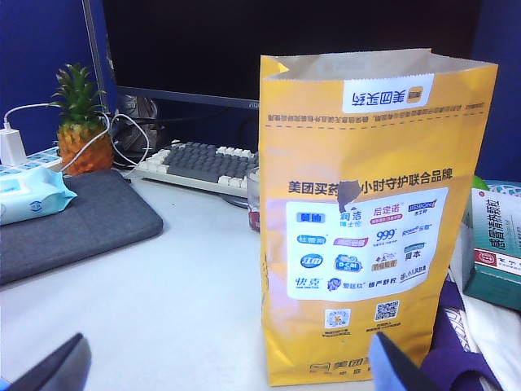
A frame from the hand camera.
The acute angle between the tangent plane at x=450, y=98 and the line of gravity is 4°.
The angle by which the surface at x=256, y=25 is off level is 88°.
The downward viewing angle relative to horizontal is 26°.
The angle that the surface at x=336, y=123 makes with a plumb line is 5°.
